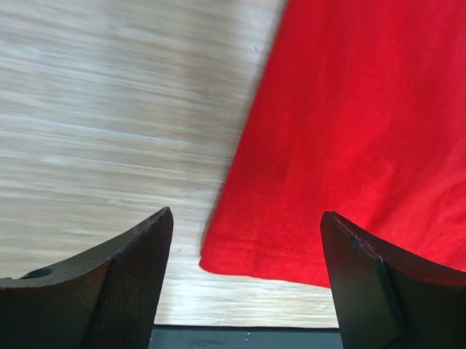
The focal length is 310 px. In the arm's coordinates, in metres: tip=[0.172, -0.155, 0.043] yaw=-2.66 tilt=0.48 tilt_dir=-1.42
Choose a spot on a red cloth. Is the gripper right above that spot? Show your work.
Red cloth: pixel (378, 124)
Going straight down, the gripper lands at: (239, 185)
Gap right in the image ≈ 0.080 m
Gap up in the image ≈ 0.034 m
Image right, in the arm's axes = (cos(yaw), sin(yaw)) = (cos(-2.66), sin(-2.66)) = (-0.886, -0.463)
Image up, in the arm's axes = (-sin(yaw), cos(yaw)) = (0.463, -0.886)
Move = gap right × image right + gap up × image up = 0.080 × (-0.886, -0.463) + 0.034 × (0.463, -0.886) = (-0.055, -0.067) m
Goal = tip + move = (0.172, -0.155) + (-0.055, -0.067) = (0.117, -0.222) m
Distance to move = √((-0.055)² + (-0.067)²) = 0.087 m
Lined up (within 0.02 m)? 0.087 ≥ 0.02, so no
